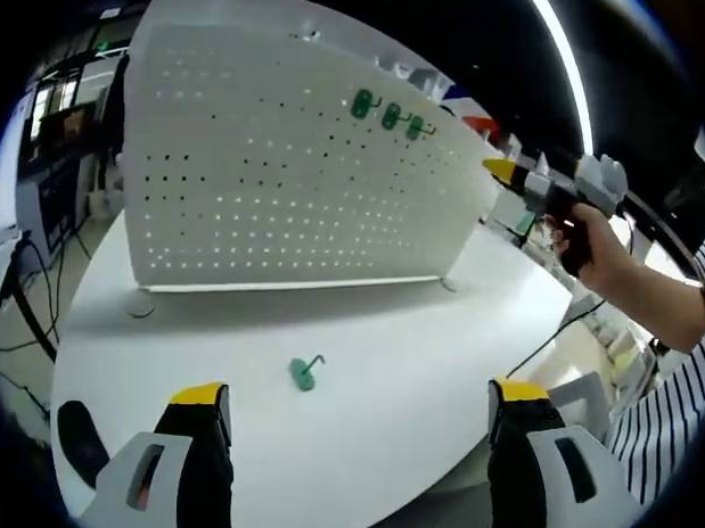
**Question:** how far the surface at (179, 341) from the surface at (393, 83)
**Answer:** 18.0 inches.

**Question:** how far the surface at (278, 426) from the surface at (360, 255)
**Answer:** 12.6 inches.

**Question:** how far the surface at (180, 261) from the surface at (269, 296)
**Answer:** 6.2 inches.

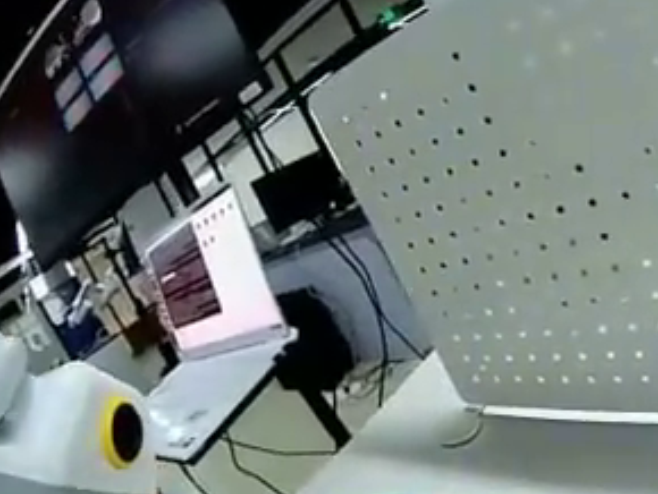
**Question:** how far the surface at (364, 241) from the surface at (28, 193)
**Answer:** 71.9 inches.

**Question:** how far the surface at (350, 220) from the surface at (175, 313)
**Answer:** 70.3 inches.

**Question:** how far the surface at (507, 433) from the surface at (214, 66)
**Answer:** 20.8 inches.

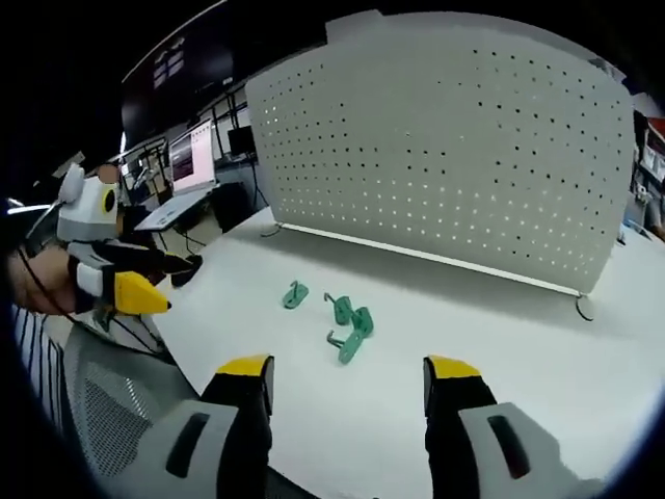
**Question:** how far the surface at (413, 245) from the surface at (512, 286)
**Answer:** 7.4 inches.

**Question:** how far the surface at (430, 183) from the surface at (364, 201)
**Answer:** 4.8 inches.

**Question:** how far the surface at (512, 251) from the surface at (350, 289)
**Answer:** 10.3 inches.

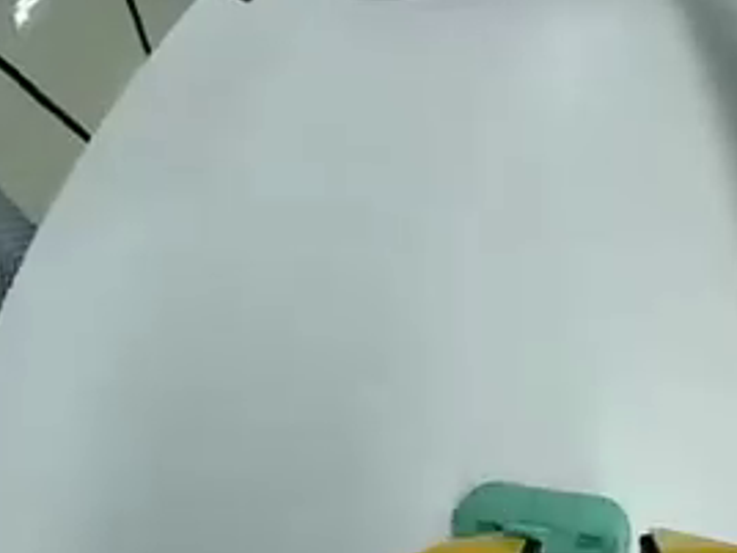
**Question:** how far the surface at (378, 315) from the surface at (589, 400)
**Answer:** 2.8 inches.

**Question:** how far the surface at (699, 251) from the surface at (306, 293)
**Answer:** 5.5 inches.

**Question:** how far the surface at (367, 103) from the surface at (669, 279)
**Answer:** 5.7 inches.

